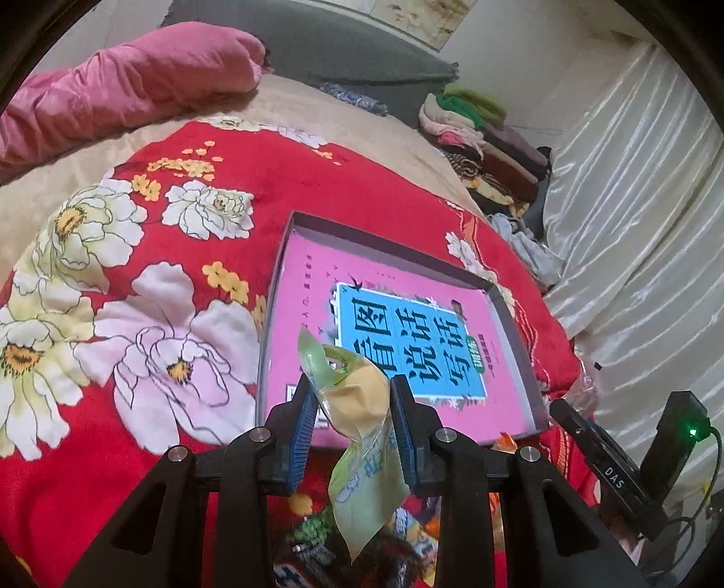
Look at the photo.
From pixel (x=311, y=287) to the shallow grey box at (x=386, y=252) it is 11 cm.
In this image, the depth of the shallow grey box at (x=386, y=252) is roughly 32 cm.
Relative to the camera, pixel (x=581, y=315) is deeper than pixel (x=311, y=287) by 88 cm.
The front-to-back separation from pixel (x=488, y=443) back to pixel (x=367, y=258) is 11 cm.
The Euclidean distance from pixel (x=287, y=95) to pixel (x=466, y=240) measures 94 cm.
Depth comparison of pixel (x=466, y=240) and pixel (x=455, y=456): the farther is pixel (x=466, y=240).
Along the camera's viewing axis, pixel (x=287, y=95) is 85 cm out.
